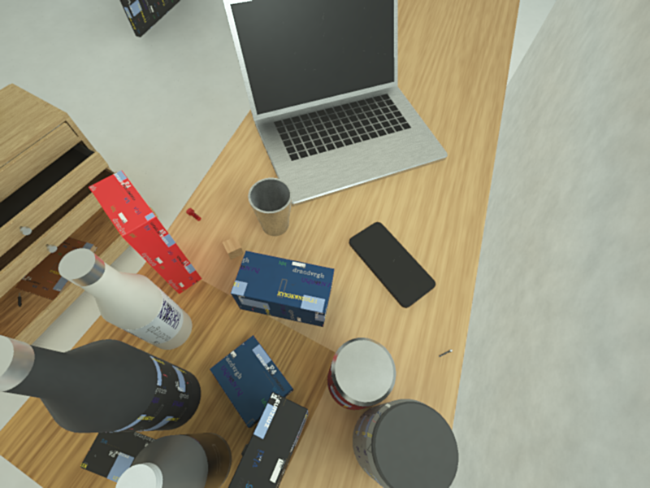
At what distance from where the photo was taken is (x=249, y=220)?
1.959ft

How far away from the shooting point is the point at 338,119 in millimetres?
706

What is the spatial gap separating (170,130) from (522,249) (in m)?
1.609

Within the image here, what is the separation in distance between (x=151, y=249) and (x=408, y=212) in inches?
16.63

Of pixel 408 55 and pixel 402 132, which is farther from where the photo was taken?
pixel 408 55

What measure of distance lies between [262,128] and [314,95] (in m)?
0.134

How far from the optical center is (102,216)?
140.3cm

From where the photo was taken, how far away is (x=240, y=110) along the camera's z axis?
69.19 inches

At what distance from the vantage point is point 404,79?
2.613 ft

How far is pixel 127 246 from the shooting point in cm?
134.1

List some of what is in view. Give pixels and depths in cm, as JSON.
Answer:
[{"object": "can", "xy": [361, 374], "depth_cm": 37.9}, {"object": "laptop", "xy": [328, 93], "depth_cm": 72.0}, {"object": "block", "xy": [233, 247], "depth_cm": 54.5}, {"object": "box", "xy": [144, 231], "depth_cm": 38.3}]

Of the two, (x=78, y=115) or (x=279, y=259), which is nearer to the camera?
(x=279, y=259)

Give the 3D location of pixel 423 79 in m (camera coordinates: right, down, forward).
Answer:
(0.233, -0.388, 0.799)

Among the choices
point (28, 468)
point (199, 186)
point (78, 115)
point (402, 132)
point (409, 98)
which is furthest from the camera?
point (78, 115)

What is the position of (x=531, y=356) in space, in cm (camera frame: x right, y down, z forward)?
(43.5, 23.7, 71.2)

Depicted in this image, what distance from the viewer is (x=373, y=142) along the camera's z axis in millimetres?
681

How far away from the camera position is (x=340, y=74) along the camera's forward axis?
70.8 cm

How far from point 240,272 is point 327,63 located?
18.71 inches
